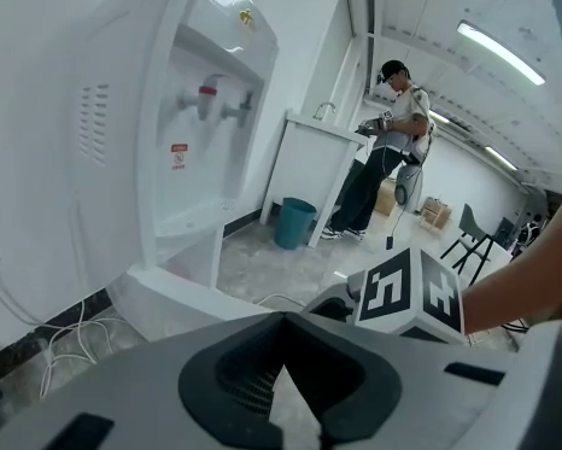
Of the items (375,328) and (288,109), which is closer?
(375,328)

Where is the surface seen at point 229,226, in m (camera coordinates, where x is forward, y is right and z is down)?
(1.068, -0.308, 0.007)

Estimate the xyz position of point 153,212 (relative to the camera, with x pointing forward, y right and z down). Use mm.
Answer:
(235, -186, -18)

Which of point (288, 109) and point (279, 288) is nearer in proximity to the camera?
point (279, 288)

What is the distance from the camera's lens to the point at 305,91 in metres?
1.124

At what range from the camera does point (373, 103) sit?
423.8 centimetres

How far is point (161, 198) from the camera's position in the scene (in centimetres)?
26.6

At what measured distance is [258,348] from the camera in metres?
0.076

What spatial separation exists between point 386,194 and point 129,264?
3478 millimetres

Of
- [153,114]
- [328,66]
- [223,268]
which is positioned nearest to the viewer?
[153,114]

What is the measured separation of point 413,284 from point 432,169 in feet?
20.129

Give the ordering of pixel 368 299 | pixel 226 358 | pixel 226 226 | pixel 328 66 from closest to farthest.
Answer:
pixel 226 358, pixel 368 299, pixel 226 226, pixel 328 66

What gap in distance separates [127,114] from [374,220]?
9.311 feet

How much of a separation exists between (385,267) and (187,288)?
0.269 metres

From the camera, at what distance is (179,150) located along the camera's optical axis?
0.263 meters

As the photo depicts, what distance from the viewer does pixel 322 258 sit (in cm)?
121.7

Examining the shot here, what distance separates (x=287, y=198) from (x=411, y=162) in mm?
984

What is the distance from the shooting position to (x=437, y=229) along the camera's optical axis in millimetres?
3624

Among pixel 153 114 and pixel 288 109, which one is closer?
pixel 153 114

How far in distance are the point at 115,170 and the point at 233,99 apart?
0.857 ft

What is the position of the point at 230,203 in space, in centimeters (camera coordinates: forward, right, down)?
(44.1, -12.4, -5.4)

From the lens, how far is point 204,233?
33.5 centimetres

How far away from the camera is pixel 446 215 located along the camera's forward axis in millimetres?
3467
